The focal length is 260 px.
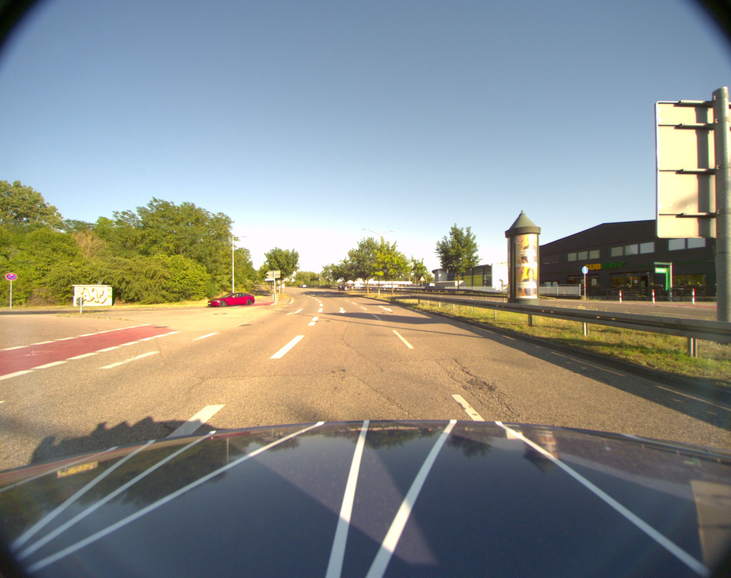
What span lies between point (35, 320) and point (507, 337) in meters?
23.9

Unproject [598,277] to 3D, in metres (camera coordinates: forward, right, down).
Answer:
(34.01, 30.73, -1.84)

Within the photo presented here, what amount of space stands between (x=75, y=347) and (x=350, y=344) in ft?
28.0

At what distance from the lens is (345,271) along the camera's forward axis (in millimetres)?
54732

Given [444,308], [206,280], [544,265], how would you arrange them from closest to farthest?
[444,308] → [206,280] → [544,265]

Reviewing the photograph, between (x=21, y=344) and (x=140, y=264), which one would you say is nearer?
(x=21, y=344)

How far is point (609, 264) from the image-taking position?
2852 cm

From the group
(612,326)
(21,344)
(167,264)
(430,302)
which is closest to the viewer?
(612,326)

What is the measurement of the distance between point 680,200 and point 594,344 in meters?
3.63

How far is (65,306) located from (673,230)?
4101 centimetres

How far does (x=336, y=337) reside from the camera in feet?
30.3

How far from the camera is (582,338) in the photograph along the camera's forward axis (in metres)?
6.63

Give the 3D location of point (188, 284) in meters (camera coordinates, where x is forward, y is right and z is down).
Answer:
(31.41, -21.82, -0.85)

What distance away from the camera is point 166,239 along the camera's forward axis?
35.2m

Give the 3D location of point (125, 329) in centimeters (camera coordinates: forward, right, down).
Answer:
(1159, -1091, 169)

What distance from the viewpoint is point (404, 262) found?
32242mm

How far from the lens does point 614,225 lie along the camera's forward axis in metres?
28.2

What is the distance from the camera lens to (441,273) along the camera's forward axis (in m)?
62.5

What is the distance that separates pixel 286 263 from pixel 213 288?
998cm

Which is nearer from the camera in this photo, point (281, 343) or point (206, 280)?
point (281, 343)

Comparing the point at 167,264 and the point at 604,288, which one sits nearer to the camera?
the point at 604,288

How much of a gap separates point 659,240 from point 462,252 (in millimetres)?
29729

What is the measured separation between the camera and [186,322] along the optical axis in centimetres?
1386
